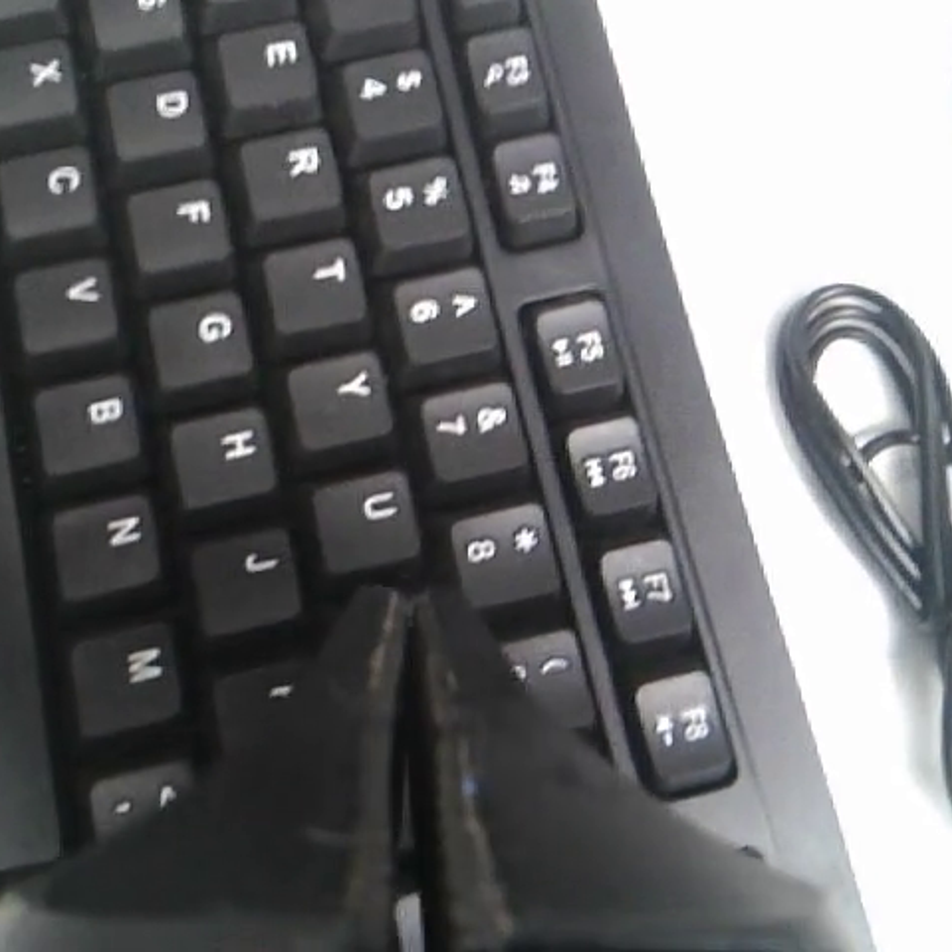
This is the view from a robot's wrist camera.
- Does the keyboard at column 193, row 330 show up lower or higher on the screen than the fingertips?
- higher
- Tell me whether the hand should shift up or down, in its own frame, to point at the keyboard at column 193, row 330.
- up
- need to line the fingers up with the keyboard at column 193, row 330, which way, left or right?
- left
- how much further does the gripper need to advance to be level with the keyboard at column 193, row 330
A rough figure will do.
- ~5 centimeters
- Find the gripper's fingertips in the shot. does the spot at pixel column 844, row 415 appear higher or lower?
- higher
